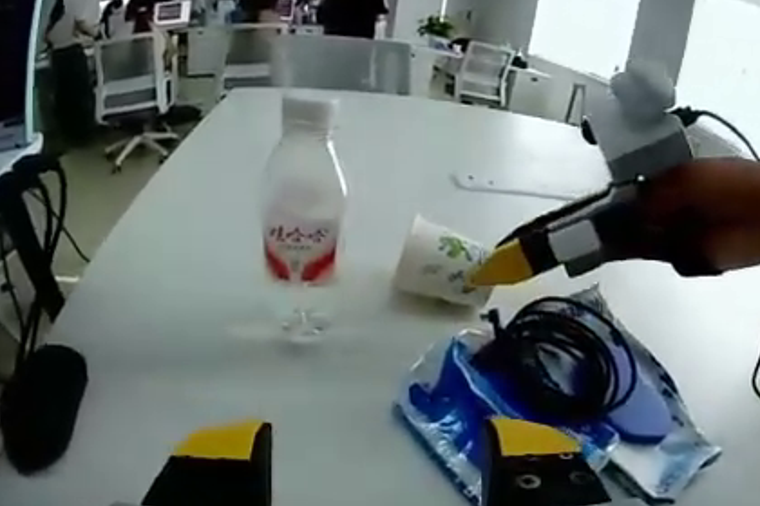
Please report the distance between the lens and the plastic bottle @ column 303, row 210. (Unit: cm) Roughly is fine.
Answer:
Measured from the camera, the plastic bottle @ column 303, row 210 is 21 centimetres away.
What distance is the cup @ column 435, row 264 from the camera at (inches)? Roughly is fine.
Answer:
The distance from the camera to the cup @ column 435, row 264 is 12 inches.
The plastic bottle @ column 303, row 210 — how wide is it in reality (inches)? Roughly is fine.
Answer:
To fit around the plastic bottle @ column 303, row 210, the fingers should spread 2 inches.
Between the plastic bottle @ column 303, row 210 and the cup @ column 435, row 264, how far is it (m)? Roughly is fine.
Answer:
The actual distance between the cup @ column 435, row 264 and the plastic bottle @ column 303, row 210 is close to 0.13 metres.
